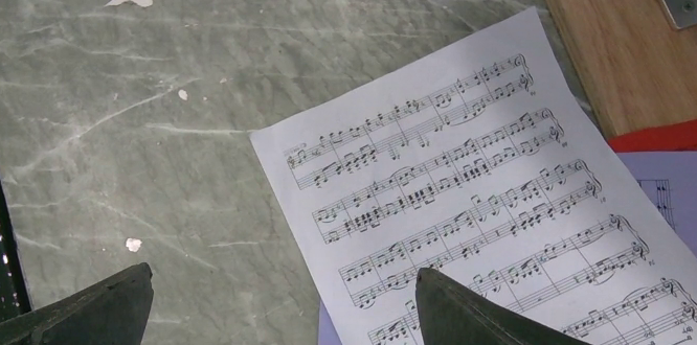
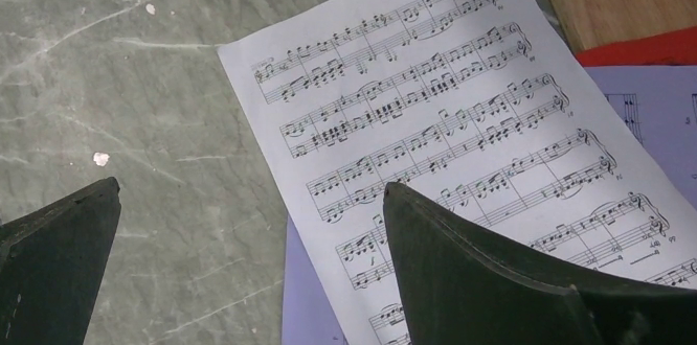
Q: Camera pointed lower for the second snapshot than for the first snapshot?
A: yes
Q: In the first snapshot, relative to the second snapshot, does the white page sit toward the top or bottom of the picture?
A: bottom
